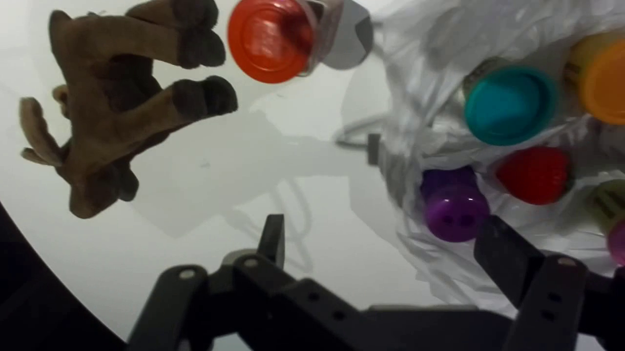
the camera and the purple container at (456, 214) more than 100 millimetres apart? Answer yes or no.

yes

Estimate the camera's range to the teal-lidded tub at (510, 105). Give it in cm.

21.9 centimetres

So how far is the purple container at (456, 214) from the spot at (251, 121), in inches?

7.3 inches

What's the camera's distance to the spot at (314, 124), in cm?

30.6 centimetres

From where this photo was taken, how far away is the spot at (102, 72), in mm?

261 millimetres

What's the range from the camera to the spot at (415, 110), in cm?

20.5 centimetres

